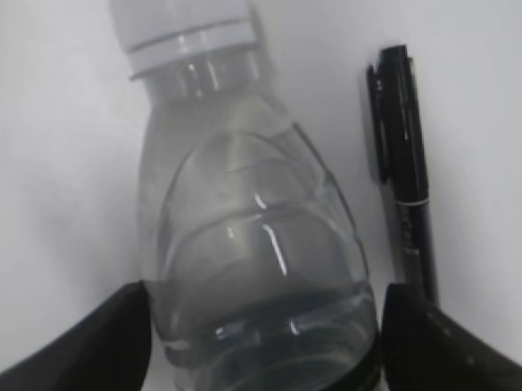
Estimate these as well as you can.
For the jaws to reach the bottle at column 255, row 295, they need to travel 0.3 centimeters to the left, 1.7 centimeters up and 1.0 centimeters back.
